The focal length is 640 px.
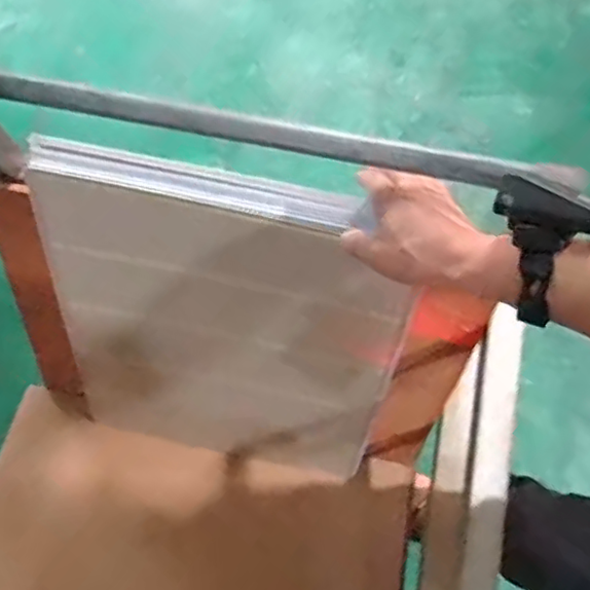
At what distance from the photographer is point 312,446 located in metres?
0.976

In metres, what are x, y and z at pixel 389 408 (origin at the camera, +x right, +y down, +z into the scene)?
(0.134, 0.162, 0.921)

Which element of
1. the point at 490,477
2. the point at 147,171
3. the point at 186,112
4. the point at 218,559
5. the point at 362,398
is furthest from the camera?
the point at 218,559

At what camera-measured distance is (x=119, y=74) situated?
1.526m

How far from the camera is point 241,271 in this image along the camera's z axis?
0.699 metres

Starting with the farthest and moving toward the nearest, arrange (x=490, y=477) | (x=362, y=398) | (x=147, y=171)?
(x=362, y=398) > (x=490, y=477) > (x=147, y=171)

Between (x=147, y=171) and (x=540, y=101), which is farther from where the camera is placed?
(x=540, y=101)

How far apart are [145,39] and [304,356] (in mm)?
1092

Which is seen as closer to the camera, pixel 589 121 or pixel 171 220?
pixel 171 220

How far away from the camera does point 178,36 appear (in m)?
1.551

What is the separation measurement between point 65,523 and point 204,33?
45.50 inches

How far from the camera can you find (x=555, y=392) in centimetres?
137.2

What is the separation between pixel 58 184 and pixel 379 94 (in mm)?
1090

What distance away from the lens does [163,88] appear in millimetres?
1531

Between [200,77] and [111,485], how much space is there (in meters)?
1.001

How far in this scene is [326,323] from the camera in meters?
0.743

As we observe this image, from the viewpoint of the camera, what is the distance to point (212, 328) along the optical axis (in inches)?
31.31

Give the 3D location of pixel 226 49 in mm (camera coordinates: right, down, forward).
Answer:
(-167, -598, 1546)

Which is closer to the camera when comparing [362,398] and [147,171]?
[147,171]

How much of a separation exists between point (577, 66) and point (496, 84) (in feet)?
0.659

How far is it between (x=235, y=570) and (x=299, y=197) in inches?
23.04

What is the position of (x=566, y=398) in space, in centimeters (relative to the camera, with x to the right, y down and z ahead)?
(57.7, 21.9, 136.8)

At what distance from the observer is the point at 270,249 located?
650mm
